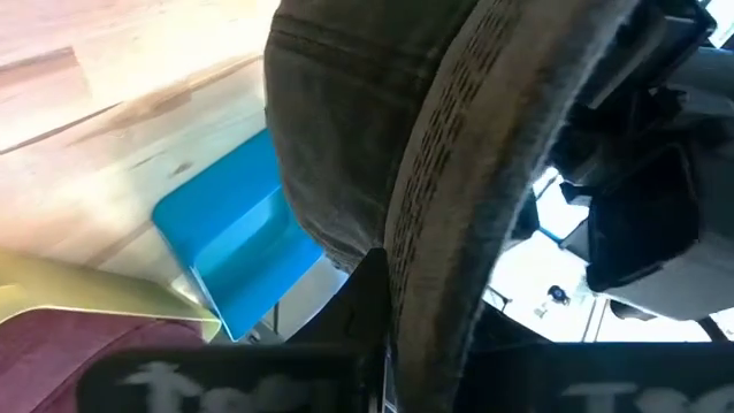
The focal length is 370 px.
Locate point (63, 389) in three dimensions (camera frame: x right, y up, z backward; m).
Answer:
(-0.202, -0.122, -0.246)

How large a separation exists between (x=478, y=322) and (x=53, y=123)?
261 millimetres

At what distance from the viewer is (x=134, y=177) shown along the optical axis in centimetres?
28.3

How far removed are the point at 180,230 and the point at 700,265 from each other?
318 mm

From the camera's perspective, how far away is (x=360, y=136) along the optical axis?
118 mm

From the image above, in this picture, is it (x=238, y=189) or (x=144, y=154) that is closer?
(x=144, y=154)

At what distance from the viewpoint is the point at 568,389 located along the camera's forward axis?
3.5 centimetres

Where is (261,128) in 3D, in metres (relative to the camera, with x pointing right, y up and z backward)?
(-0.107, 0.080, -0.381)

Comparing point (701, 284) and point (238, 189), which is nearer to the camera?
point (701, 284)

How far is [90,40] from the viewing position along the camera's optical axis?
0.20 m

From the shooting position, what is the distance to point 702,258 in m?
0.11

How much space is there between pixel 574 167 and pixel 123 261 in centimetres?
35.0

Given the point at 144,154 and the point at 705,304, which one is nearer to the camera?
the point at 705,304

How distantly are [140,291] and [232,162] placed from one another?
140mm

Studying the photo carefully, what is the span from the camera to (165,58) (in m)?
0.25

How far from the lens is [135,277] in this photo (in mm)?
348

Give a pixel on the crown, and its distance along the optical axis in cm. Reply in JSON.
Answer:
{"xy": [344, 128], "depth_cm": 12.1}

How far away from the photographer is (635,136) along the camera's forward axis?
5.44 inches
